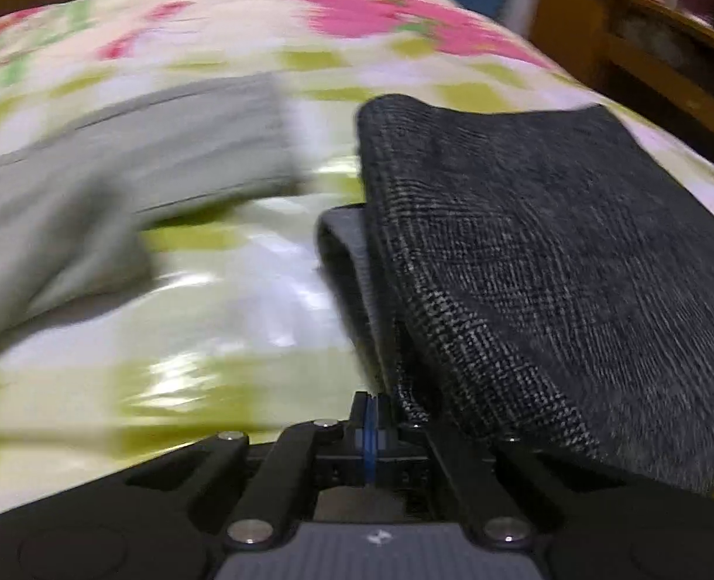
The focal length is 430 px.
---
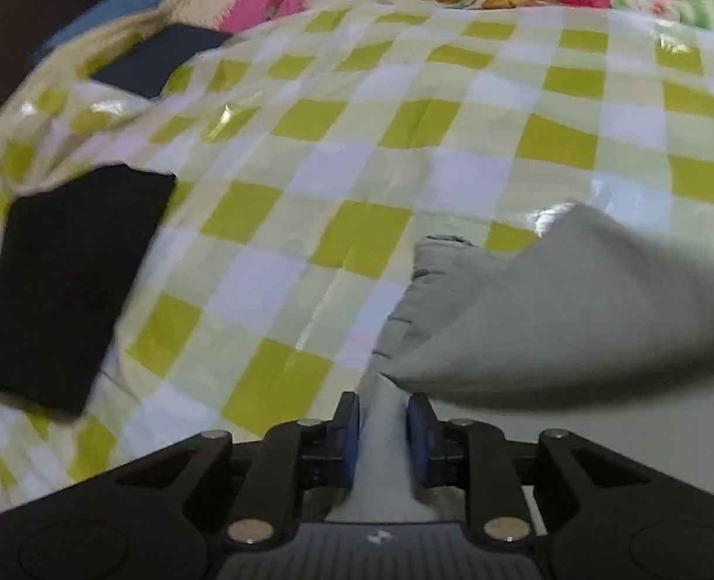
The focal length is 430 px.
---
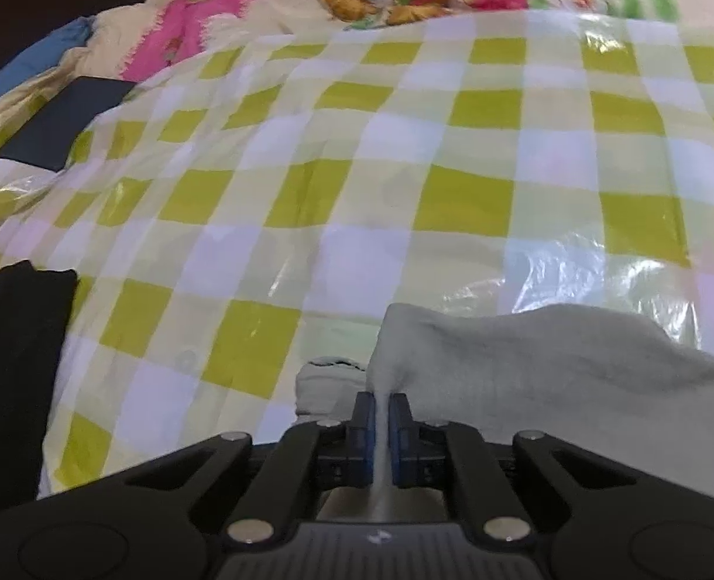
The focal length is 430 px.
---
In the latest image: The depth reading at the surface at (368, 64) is 39.7 centimetres.
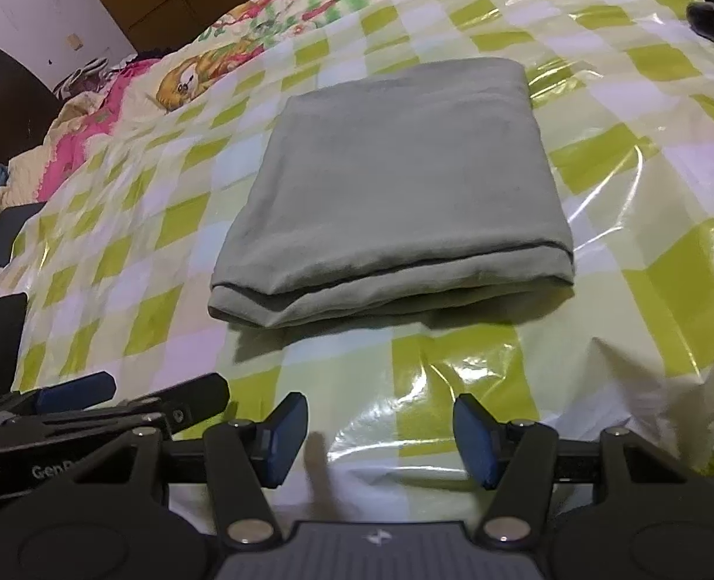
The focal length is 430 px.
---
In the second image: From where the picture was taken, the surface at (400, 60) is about 38.5 centimetres away.
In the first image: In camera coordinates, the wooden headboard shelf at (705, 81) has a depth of 63.1 centimetres.
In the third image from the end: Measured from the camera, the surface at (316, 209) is 31.0 centimetres away.
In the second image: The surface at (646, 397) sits 12.5 centimetres from the camera.
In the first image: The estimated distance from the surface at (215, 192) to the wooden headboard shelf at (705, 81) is 100.5 centimetres.
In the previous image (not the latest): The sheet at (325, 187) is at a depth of 29.0 centimetres.
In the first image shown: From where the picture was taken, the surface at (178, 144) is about 23.1 centimetres away.
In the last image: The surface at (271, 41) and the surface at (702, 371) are 71.7 centimetres apart.
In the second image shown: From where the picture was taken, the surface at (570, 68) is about 33.6 centimetres away.
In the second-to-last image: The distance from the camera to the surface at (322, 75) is 37.9 centimetres.
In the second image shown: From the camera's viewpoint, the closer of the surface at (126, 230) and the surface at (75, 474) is the surface at (75, 474).
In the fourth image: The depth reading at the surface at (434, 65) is 31.2 centimetres.
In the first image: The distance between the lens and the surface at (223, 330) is 15.7 centimetres.
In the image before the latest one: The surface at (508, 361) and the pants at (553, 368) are 1.6 centimetres apart.
